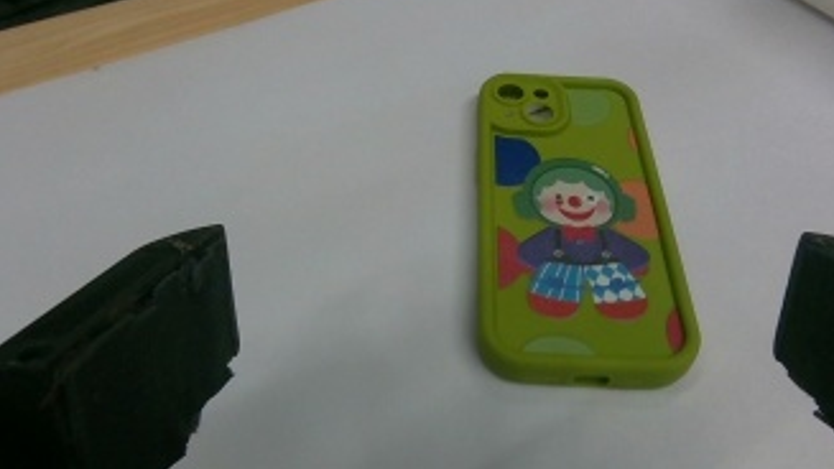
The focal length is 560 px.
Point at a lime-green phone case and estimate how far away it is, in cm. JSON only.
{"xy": [587, 312], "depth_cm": 19.3}
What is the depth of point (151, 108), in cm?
26.4
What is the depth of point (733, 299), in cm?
21.0
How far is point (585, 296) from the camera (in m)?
0.20
